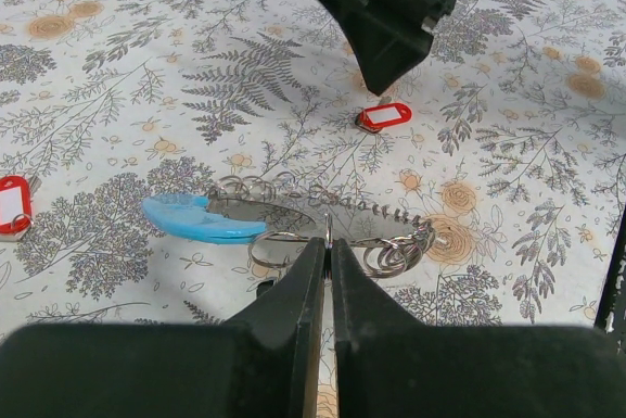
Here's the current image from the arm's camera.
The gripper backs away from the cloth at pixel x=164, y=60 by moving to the right.
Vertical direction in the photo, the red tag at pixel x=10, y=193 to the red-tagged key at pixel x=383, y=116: up.
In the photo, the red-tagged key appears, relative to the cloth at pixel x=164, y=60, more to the right.
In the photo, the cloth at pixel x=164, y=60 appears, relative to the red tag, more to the right.
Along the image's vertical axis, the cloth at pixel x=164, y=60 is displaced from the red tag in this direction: up.
